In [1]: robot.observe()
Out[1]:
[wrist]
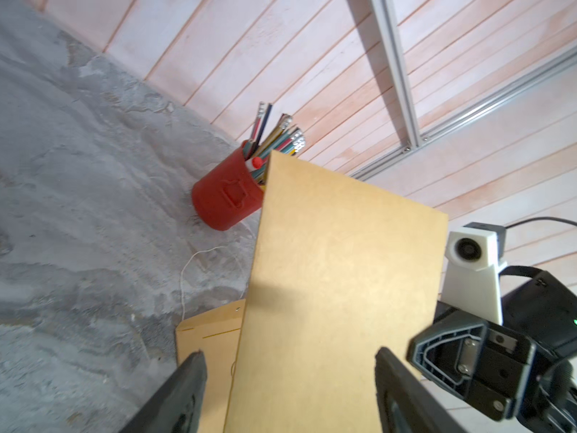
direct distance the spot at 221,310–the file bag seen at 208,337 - 1.3 inches
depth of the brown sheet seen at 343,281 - 6.0 inches
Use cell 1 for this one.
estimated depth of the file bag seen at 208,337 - 11.9 inches
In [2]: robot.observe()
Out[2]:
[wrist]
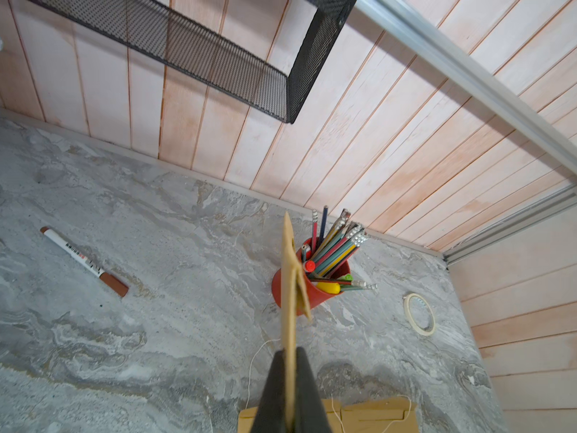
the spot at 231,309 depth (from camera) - 15.7 inches
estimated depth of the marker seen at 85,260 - 13.2 inches
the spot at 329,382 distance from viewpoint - 16.0 inches
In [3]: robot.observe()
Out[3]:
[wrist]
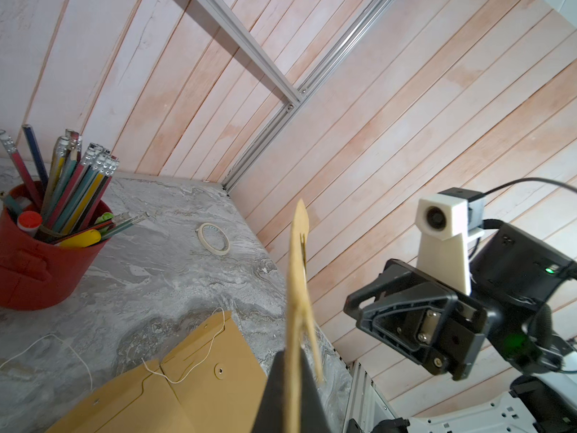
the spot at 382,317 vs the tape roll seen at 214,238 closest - the spot at 382,317
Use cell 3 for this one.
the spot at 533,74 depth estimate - 23.1 inches
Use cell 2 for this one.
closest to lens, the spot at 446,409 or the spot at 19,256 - the spot at 19,256
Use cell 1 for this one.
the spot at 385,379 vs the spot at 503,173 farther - the spot at 503,173
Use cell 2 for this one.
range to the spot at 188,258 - 16.1 inches
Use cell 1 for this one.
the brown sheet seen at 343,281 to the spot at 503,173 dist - 32.3 inches
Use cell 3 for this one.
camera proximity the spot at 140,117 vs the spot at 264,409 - the spot at 264,409
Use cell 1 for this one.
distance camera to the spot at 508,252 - 26.4 inches
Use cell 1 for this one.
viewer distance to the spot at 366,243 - 6.2 inches
